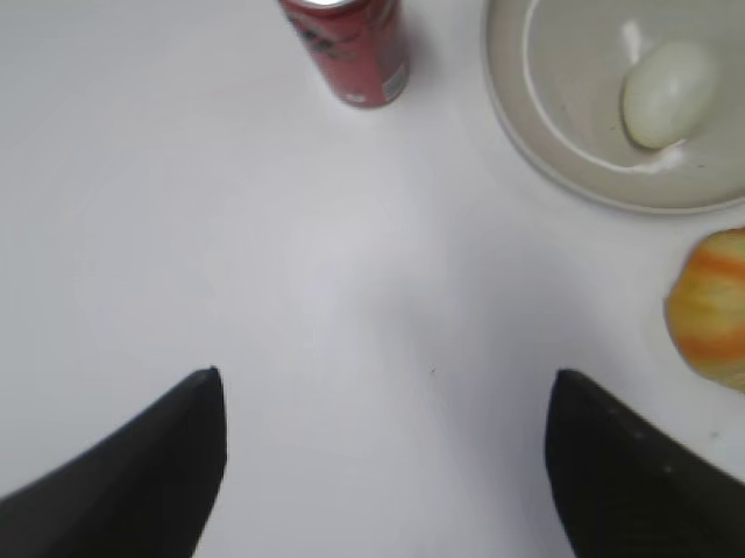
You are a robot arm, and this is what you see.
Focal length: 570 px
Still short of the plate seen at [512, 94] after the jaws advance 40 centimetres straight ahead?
No.
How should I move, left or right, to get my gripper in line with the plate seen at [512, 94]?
Right.
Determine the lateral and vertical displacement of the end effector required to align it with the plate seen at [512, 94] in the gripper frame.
Right by 7.7 centimetres / up by 4.7 centimetres.
